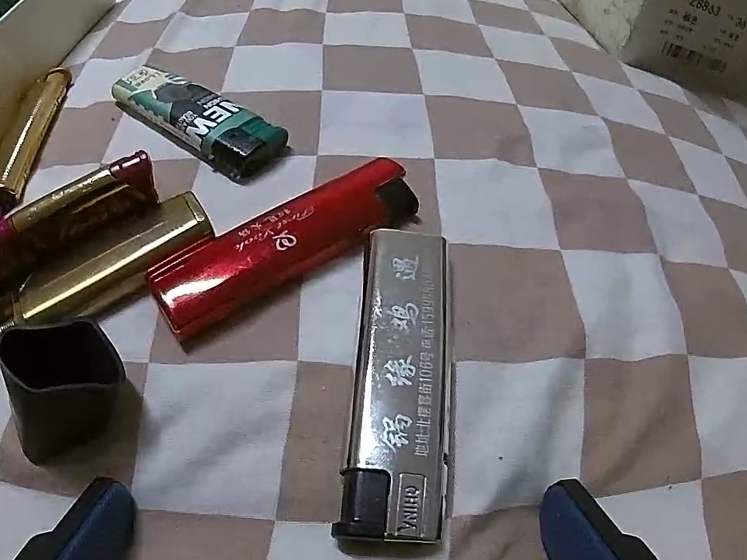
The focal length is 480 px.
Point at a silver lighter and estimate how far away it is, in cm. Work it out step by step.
Position in the image: (402, 387)
Opposite edges: (355, 384), (448, 395)
Apparent size = √((448 − 355)² + (395 − 384)²) = 94 px
Physical size ≈ 2.1 cm
Distance = focal length × physical size / apparent size = 480 × 2.1 / 94 = 10.7 cm
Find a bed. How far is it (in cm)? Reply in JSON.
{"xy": [608, 138], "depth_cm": 16.3}
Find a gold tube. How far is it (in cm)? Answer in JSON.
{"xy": [110, 270], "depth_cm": 12.0}
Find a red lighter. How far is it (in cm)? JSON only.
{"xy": [285, 247], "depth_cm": 12.3}
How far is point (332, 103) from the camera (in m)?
0.163
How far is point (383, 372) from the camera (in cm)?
10.7
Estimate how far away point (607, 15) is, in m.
0.196
